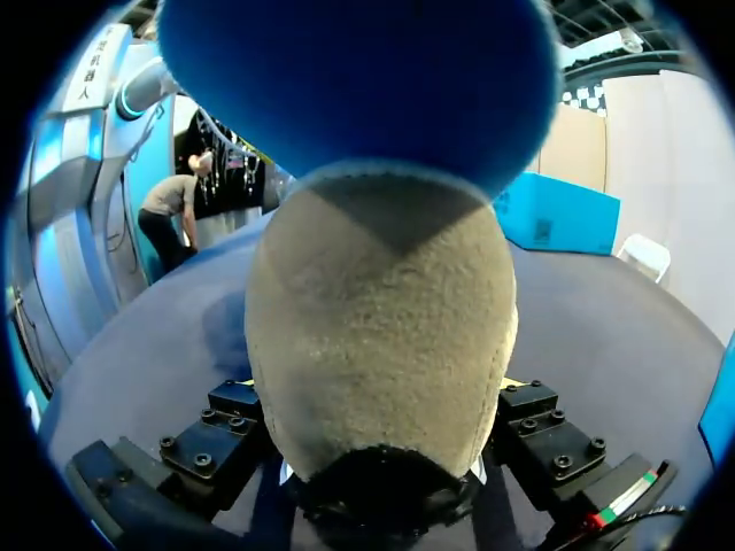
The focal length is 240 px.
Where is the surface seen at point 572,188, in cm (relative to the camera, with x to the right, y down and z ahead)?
(35.1, -17.4, 32.4)

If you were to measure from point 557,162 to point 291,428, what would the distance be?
9.290 feet

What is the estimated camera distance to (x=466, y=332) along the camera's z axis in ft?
0.167

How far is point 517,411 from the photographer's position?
63mm

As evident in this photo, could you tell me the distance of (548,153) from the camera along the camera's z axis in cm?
181.3

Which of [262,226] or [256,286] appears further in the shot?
[262,226]

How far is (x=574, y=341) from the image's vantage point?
0.537 ft

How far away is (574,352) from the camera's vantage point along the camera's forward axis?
151mm

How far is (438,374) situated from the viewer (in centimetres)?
4.9

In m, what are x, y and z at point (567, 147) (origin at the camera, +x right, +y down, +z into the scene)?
(1.902, -1.395, 1.661)

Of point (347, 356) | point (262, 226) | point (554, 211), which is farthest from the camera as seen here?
point (262, 226)

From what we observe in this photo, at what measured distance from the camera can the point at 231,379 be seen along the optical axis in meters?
0.137

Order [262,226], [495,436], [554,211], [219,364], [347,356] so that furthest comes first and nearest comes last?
[262,226] → [554,211] → [219,364] → [495,436] → [347,356]

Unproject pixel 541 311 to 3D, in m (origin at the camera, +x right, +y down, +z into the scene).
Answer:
(0.162, 0.030, 0.210)

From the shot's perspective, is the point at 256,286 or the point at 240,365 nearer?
the point at 256,286

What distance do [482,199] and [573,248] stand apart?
0.493 metres

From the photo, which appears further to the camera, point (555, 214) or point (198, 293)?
point (555, 214)

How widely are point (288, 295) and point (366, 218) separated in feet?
0.079

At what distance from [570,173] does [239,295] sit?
2837 mm

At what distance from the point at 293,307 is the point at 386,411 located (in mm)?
31

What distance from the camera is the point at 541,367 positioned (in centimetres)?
14.4

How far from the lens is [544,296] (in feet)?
0.776

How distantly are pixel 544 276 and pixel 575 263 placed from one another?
13.2 cm
